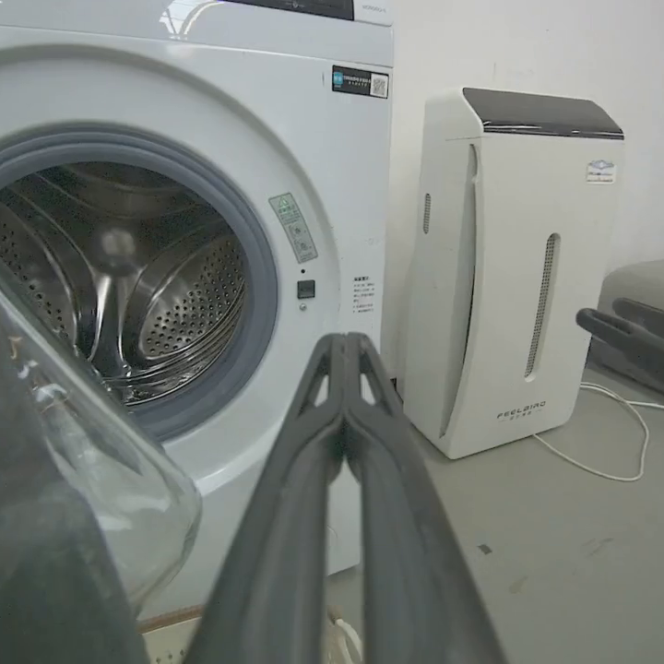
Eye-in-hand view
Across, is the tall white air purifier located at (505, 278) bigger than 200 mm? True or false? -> True
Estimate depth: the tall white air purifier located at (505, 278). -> 85.6 cm
